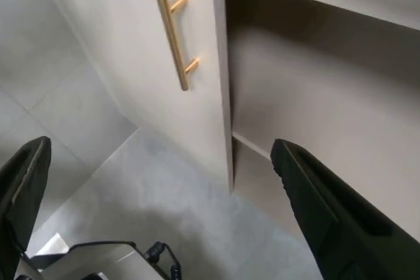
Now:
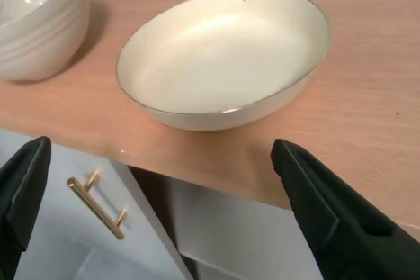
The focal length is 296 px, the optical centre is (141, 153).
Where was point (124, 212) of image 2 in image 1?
[196, 62]
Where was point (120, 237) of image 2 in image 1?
[185, 88]
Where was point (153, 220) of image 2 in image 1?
[223, 77]
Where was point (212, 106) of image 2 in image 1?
out of view
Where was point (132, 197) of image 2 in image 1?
[215, 36]
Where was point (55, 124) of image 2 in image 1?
out of view
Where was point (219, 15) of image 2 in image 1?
out of view
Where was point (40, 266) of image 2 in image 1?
[88, 129]
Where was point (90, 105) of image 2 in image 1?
out of view
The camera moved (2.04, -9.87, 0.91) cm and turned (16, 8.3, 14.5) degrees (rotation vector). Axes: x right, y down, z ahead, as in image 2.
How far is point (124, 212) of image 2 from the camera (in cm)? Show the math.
In image 1: (196, 62)
Lens distortion: small
With the camera's turn undone = (196, 62) rotated by (-16, -8.3, -14.5) degrees = (138, 142)
Shift in y = 142 − 212 = -70 px
Pixels from centre = 142 − 153 = -11 px
Depth = (focal length × move down − pixels from centre × move ahead) ÷ shift = (296 × (-9.87) − (-11) × 0.91) ÷ (-70) = (-2921.52 − (-10.01)) ÷ (-70) = -2911.51 ÷ (-70) = 41.6 cm
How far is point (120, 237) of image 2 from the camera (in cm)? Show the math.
In image 1: (185, 88)
Lens distortion: small
With the camera's turn undone = (185, 88) rotated by (-16, -8.3, -14.5) degrees = (135, 168)
Shift in y = 168 − 237 = -69 px
Pixels from centre = 168 − 153 = 15 px
Depth = (focal length × move down − pixels from centre × move ahead) ÷ shift = (296 × (-9.87) − 15 × 0.91) ÷ (-69) = (-2921.52 − 13.65) ÷ (-69) = -2935.17 ÷ (-69) = 42.5 cm
